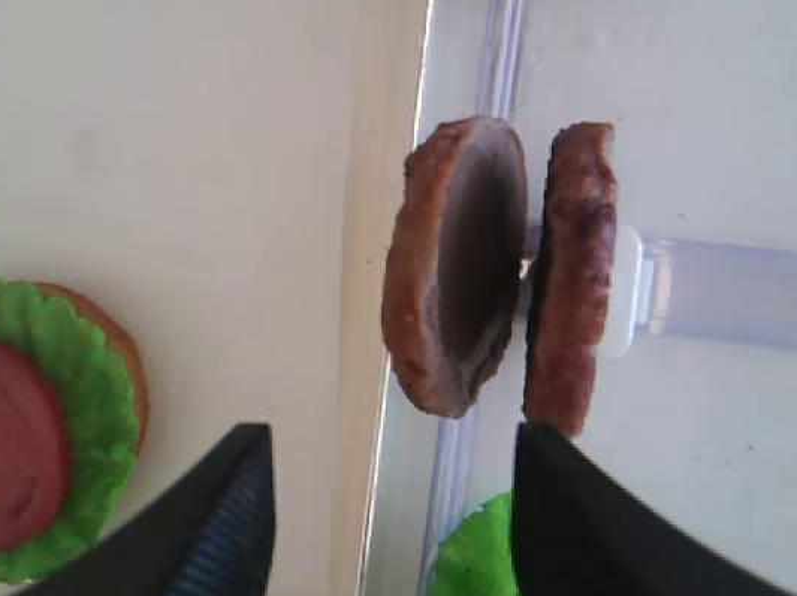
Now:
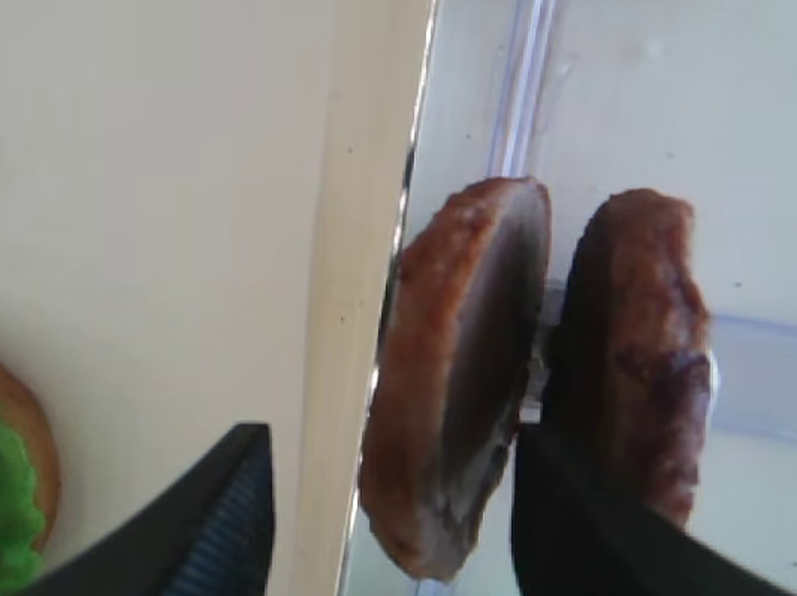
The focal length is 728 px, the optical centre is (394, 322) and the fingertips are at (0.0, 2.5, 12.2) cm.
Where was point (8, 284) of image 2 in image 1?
[110, 248]
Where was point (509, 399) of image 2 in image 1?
[497, 303]
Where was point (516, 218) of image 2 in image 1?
[491, 145]
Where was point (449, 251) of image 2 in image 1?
[437, 151]
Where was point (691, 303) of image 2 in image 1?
[604, 174]
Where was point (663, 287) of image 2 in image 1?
[584, 165]
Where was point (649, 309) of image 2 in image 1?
[574, 178]
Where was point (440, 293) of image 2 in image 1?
[431, 177]
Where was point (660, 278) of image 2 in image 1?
[582, 161]
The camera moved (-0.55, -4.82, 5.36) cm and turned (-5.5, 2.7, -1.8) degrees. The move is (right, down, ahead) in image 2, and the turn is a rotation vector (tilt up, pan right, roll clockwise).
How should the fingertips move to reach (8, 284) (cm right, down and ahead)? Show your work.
Match in image 1: (110, 248)
Lens distortion: small
Without the rotation = (110, 248) rotated by (5.5, -2.7, 1.8) degrees = (69, 164)
Disparity in y = 164 - 284 = -120 px
Pixels from centre = 164 - 322 = -158 px
Depth = (focal length * move down - pixels from centre * move ahead) / disparity = (728 * (-4.82) - (-158) * 5.36) / (-120) = (-3508.96 - (-846.88)) / (-120) = -2662.08 / (-120) = 22.2 cm
Right of the camera = (x - centre x) * depth / focal length = (8 - 394) * 22.2 / 728 = -11.8 cm
Down from the camera = (y - centre y) * depth / focal length = (284 - 322) * 22.2 / 728 = -1.2 cm
From the fingertips = (right, down, depth) - fingertips = (-11.8, -1.2, 22.2) - (0.0, 2.5, 12.2) = (-11.8, -3.7, 10.0) cm
If I closed now, would that point be between the fingertips? no
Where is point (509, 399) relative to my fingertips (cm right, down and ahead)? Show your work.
Match in image 1: (497, 303)
Lens distortion: small
Without the rotation = (497, 303) rotated by (5.5, -2.7, 1.8) degrees = (464, 236)
Disparity in y = 236 - 399 = -163 px
Pixels from centre = 236 - 322 = -86 px
Depth = (focal length * move down - pixels from centre * move ahead) / disparity = (728 * (-4.82) - (-86) * 5.36) / (-163) = (-3508.96 - (-460.96)) / (-163) = -3048 / (-163) = 18.7 cm
Right of the camera = (x - centre x) * depth / focal length = (509 - 394) * 18.7 / 728 = 3.0 cm
Down from the camera = (y - centre y) * depth / focal length = (399 - 322) * 18.7 / 728 = 2.0 cm
From the fingertips = (right, down, depth) - fingertips = (3.0, 2.0, 18.7) - (0.0, 2.5, 12.2) = (3.0, -0.5, 6.5) cm
If I closed now, would that point be between the fingertips? no
